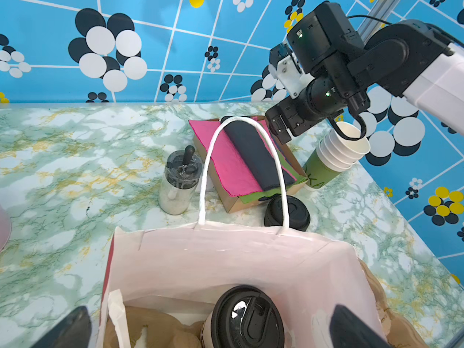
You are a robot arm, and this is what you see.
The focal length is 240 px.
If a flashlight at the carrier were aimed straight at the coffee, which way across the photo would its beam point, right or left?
right
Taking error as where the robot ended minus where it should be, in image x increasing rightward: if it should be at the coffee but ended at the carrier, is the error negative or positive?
negative
